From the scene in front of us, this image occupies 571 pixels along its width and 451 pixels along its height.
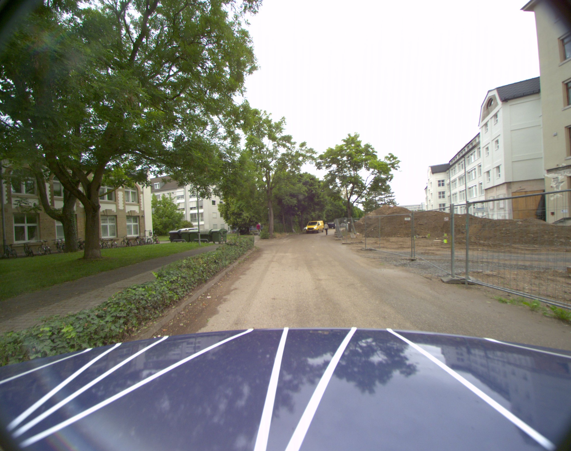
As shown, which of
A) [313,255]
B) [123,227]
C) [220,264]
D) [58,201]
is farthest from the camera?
[123,227]

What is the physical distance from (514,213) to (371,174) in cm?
2473

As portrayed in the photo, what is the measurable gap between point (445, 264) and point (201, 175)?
9.11 metres

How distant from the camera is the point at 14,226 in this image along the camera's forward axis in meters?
14.7

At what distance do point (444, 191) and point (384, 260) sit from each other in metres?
75.9

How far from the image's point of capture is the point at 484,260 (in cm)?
821

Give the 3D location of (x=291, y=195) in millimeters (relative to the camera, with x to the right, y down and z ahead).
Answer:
(621, -4214, 26584)

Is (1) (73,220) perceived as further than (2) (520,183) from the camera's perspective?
No

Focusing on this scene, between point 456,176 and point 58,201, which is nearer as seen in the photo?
point 58,201

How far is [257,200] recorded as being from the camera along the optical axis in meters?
21.6

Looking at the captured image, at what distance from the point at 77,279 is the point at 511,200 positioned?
43531mm

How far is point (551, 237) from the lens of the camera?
1068 cm

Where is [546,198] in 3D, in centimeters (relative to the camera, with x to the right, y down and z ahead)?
(2367, -265, 1825)

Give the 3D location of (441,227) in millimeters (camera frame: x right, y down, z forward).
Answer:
(13052, -41, 16921)

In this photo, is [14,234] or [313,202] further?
[313,202]

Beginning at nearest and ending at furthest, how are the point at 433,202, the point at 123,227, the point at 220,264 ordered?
the point at 220,264 < the point at 123,227 < the point at 433,202

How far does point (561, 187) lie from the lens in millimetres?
17279

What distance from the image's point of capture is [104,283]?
6002 millimetres

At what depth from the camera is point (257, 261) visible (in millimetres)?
9570

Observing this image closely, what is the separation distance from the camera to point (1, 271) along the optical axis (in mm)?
7960

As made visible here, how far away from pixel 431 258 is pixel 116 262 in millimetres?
14541

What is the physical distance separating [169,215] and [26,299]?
3606 centimetres

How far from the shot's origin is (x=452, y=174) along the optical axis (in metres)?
61.5
